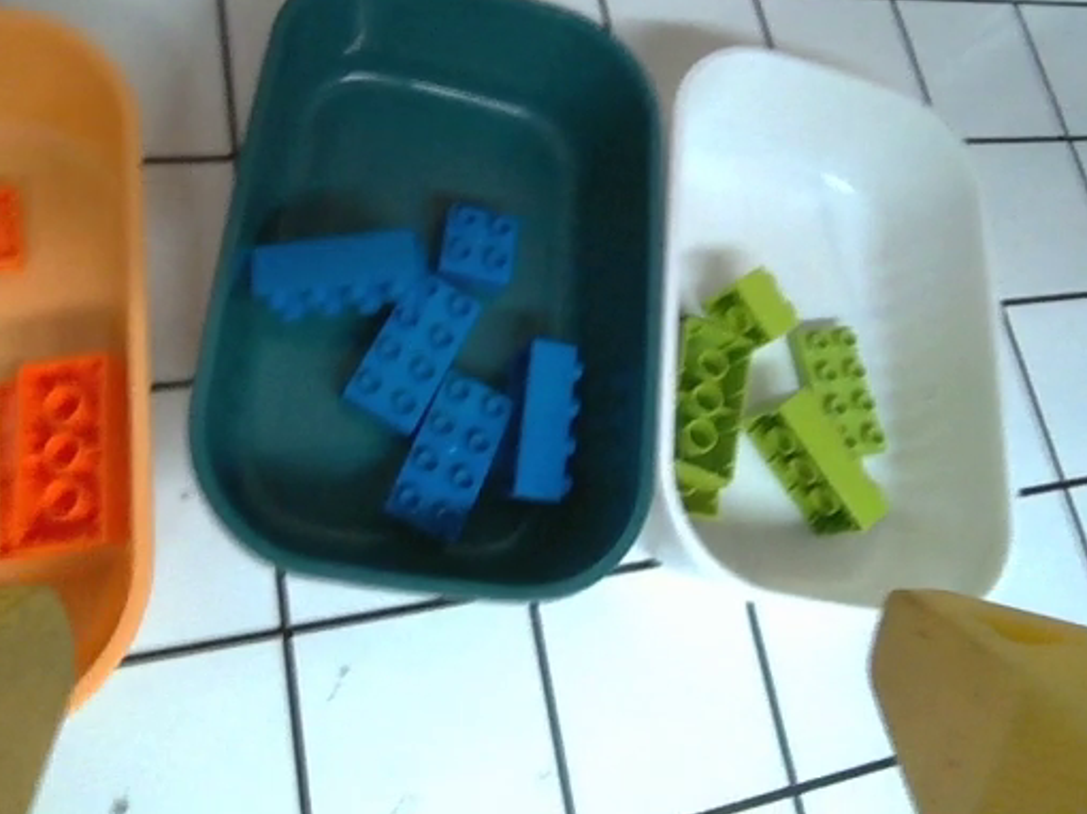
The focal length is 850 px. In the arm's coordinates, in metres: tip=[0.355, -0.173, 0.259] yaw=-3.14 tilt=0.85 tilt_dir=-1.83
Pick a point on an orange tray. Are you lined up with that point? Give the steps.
Orange tray: at (101, 94)
Where the gripper would land if lowered vertically: (279, 629)
Error right in the image ~ -0.084 m
Error up in the image ~ 0.187 m
Image right, in the arm's axes = (cos(yaw), sin(yaw)) = (cos(-3.14), sin(-3.14)) = (-1.000, -0.002)
Image up, in the arm's axes = (-sin(yaw), cos(yaw)) = (0.002, -1.000)
Move = error right * image right + error up * image up = -0.084 * (-1.000, -0.002) + 0.187 * (0.002, -1.000) = (0.084, -0.187) m
New position = tip + move = (0.355, -0.173) + (0.084, -0.187) = (0.439, -0.360) m
Length of the move = sqrt(0.084**2 + (-0.187)**2) = 0.205 m
Lined up (within 0.02 m)? 0.205 >= 0.02, so no
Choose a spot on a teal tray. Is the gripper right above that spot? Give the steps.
Teal tray: at (420, 41)
Where the gripper would land if lowered vertically: (279, 629)
Error right in the image ~ 0.041 m
Error up in the image ~ 0.249 m
Image right, in the arm's axes = (cos(yaw), sin(yaw)) = (cos(-3.14), sin(-3.14)) = (-1.000, -0.002)
Image up, in the arm's axes = (-sin(yaw), cos(yaw)) = (0.002, -1.000)
Move = error right * image right + error up * image up = 0.041 * (-1.000, -0.002) + 0.249 * (0.002, -1.000) = (-0.041, -0.249) m
New position = tip + move = (0.355, -0.173) + (-0.041, -0.249) = (0.314, -0.422) m
Length of the move = sqrt((-0.041)**2 + (-0.249)**2) = 0.252 m
Lined up (within 0.02 m)? 0.252 >= 0.02, so no
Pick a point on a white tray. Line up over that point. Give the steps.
White tray: at (847, 148)
Where the gripper would land if lowered vertically: (279, 629)
Error right in the image ~ 0.266 m
Error up in the image ~ 0.233 m
Image right, in the arm's axes = (cos(yaw), sin(yaw)) = (cos(-3.14), sin(-3.14)) = (-1.000, -0.002)
Image up, in the arm's axes = (-sin(yaw), cos(yaw)) = (0.002, -1.000)
Move = error right * image right + error up * image up = 0.266 * (-1.000, -0.002) + 0.233 * (0.002, -1.000) = (-0.266, -0.234) m
New position = tip + move = (0.355, -0.173) + (-0.266, -0.234) = (0.089, -0.407) m
Length of the move = sqrt((-0.266)**2 + (-0.234)**2) = 0.354 m
Lined up before the move (within 0.02 m)? 0.354 >= 0.02, so no
